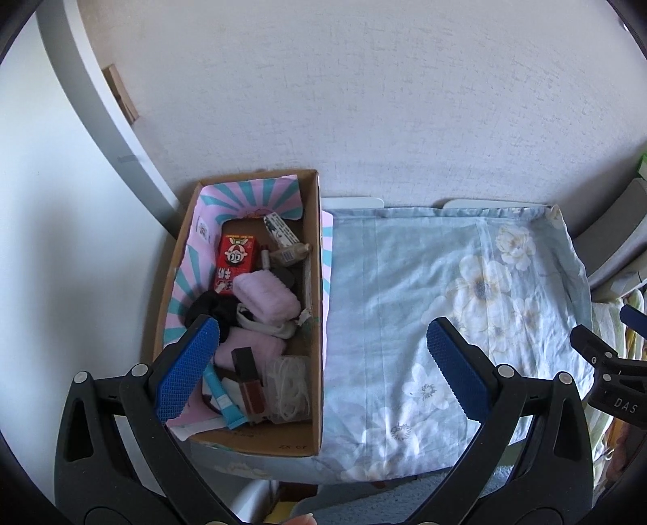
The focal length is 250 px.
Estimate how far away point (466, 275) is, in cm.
34.2
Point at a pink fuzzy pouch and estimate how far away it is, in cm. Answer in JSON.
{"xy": [259, 290], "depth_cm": 27.6}
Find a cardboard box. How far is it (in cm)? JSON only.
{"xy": [293, 440], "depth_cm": 19.2}
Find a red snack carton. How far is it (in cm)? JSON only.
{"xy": [237, 252], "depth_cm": 32.2}
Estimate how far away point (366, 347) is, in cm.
30.4
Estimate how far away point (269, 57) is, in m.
0.17
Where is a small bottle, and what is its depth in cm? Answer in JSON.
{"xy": [243, 358], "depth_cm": 25.4}
